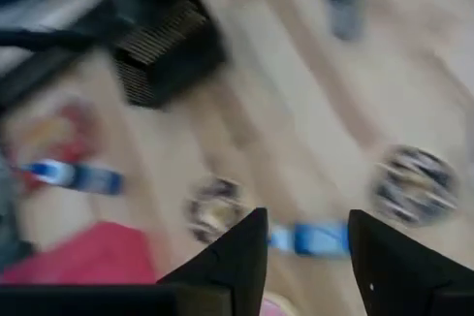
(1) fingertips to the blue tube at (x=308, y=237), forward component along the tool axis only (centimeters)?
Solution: 18.4cm
